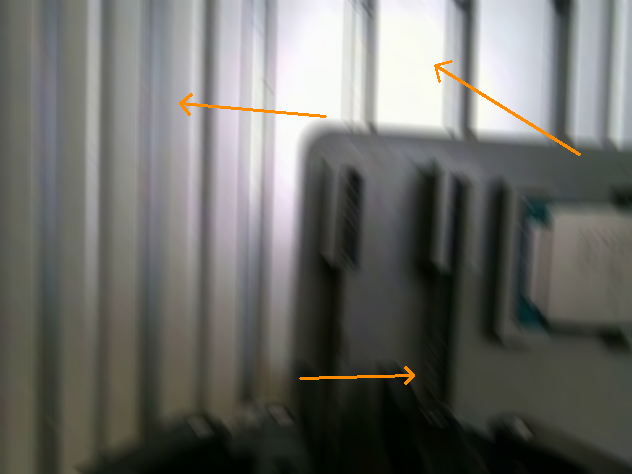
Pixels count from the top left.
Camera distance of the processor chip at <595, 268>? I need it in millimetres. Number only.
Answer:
167
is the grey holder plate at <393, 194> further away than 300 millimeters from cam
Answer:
No
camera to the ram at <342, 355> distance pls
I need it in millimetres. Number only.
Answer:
167
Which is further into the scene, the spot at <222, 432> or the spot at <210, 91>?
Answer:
spot at <210, 91>
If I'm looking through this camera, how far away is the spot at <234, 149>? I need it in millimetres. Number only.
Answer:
185
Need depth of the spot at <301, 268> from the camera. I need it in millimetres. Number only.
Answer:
180
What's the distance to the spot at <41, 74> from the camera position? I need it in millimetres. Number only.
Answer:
183
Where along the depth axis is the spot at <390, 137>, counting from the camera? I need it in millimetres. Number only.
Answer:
180
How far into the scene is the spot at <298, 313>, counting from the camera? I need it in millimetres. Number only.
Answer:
180
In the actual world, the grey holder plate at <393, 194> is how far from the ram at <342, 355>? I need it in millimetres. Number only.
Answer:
63
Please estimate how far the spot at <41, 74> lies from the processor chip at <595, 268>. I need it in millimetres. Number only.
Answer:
221
